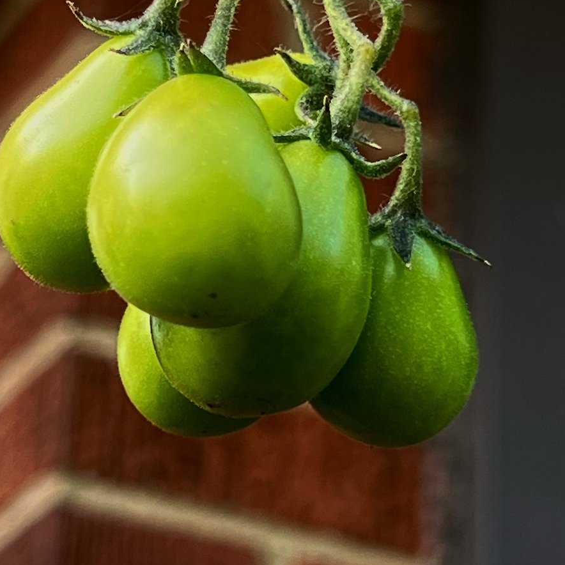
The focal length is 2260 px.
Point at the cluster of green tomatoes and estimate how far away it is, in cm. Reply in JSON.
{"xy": [229, 252], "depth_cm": 39.7}
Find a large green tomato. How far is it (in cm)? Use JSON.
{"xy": [296, 317], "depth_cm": 41.6}
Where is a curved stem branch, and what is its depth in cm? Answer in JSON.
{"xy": [412, 149], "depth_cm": 44.7}
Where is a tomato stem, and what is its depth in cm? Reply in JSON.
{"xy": [224, 20], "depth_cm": 43.1}
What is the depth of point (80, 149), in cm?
42.8
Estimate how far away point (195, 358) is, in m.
0.42
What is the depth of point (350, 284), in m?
0.42
